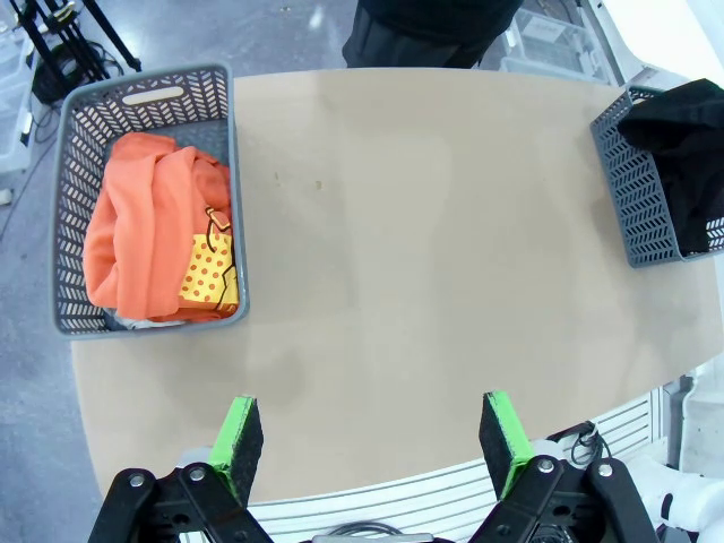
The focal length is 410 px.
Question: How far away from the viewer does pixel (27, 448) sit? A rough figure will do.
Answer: Estimated at 1.12m.

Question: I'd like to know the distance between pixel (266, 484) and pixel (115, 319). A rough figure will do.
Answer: My estimate is 0.29m.

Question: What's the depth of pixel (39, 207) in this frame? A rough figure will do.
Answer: It's about 1.27m away.

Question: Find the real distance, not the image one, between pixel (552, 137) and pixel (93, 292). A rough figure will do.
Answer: Around 0.69m, point to point.

